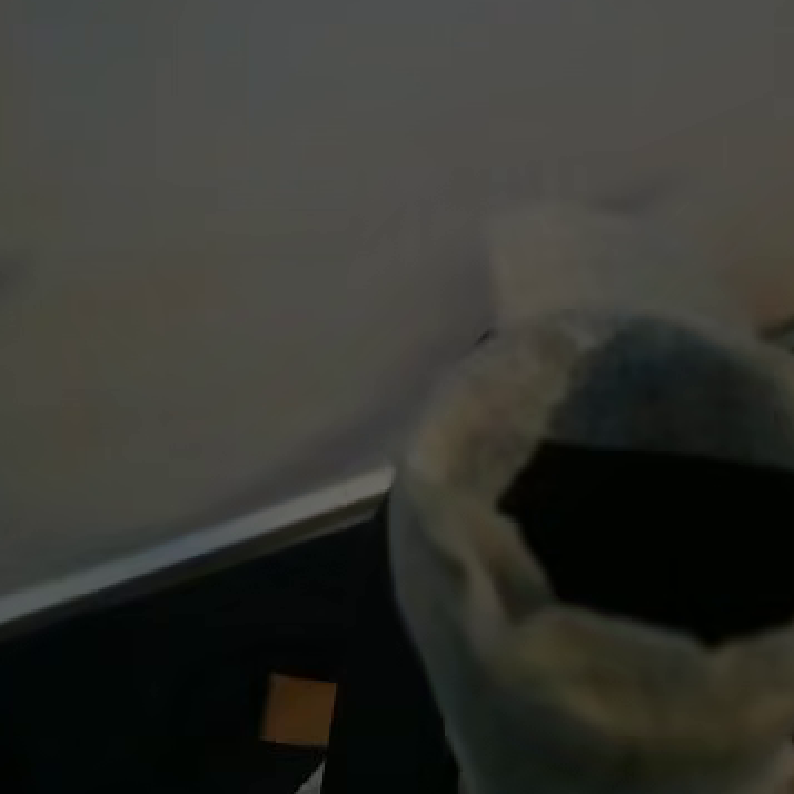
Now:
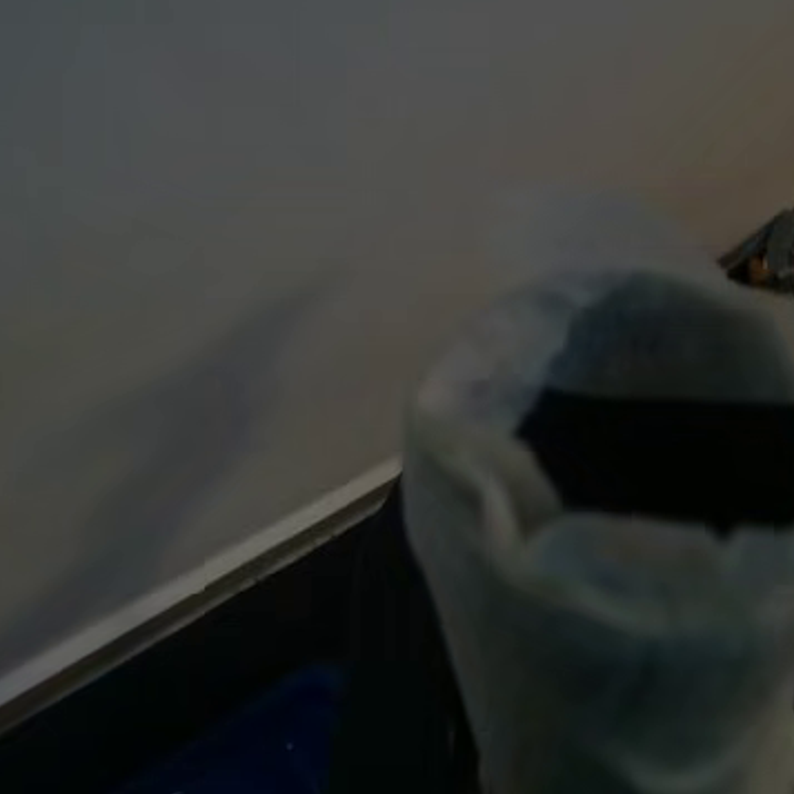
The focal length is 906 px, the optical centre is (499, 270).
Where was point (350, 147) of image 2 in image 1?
[705, 72]
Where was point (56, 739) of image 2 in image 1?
[319, 576]
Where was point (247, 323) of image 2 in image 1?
[563, 236]
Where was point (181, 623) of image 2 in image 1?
hidden
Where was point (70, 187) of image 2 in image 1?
[447, 85]
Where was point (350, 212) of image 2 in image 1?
[686, 138]
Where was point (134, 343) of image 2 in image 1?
[462, 240]
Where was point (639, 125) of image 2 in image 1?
out of view
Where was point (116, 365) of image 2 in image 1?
[442, 258]
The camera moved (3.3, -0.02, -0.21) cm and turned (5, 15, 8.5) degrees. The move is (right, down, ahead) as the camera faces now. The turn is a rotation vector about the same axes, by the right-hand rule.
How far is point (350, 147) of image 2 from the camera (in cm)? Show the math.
In image 1: (705, 72)
Lens distortion: small
Without the rotation = (705, 72) rotated by (-5, -15, -8.5) degrees = (439, 147)
Shift in x = 439 - 350 = 89 px
Pixels from centre = 439 - 499 = -60 px
Depth = (focal length × move right - pixels from centre × move ahead) / shift = (906 × 3.3 - (-60) × (-0.21)) / 89 = (2989.8 - 12.6) / 89 = 2977.2 / 89 = 33.5 cm
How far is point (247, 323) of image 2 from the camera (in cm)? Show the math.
In image 1: (563, 236)
Lens distortion: small
Without the rotation = (563, 236) rotated by (-5, -15, -8.5) degrees = (324, 324)
Shift in x = 324 - 247 = 77 px
Pixels from centre = 324 - 499 = -175 px
Depth = (focal length × move right - pixels from centre × move ahead) / shift = (906 × 3.3 - (-175) × (-0.21)) / 77 = (2989.8 - 36.75) / 77 = 2953.05 / 77 = 38.4 cm
